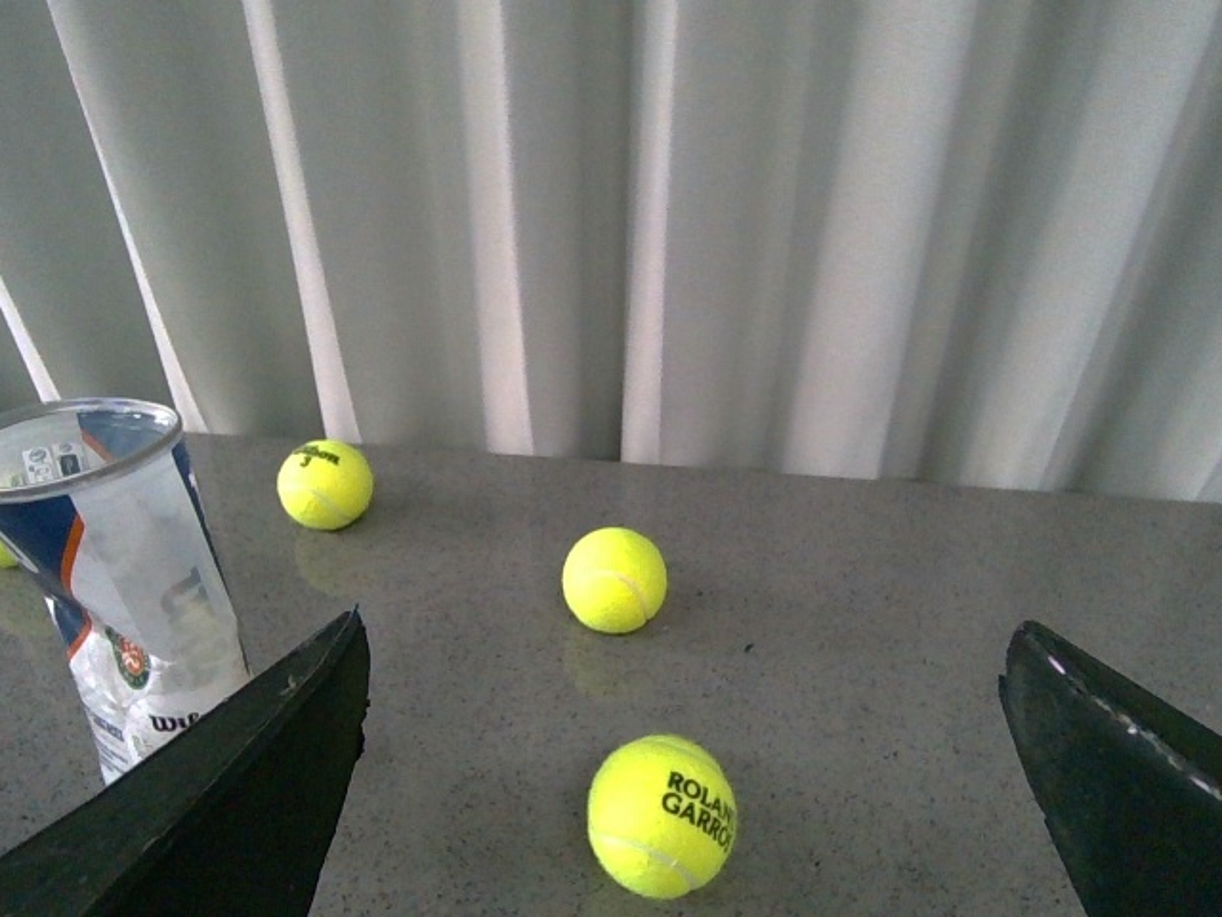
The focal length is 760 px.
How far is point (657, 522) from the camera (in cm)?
61.3
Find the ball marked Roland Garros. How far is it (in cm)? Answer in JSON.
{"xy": [663, 814], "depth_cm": 31.0}
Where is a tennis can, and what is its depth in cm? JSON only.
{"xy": [117, 572], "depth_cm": 26.2}
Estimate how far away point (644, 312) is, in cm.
62.3
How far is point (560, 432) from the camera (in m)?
0.702
